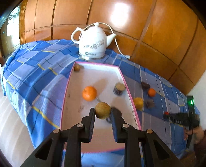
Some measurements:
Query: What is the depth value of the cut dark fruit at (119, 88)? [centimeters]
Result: 25.0 centimeters or so.
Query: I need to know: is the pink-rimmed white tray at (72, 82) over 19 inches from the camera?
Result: no
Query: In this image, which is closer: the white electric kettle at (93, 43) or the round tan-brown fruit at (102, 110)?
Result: It looks like the round tan-brown fruit is nearer.
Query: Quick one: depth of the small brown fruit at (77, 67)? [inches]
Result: 11.4 inches.
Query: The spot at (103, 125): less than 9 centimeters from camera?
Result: no
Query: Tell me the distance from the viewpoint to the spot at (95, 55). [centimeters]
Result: Depth: 37.8 centimeters.
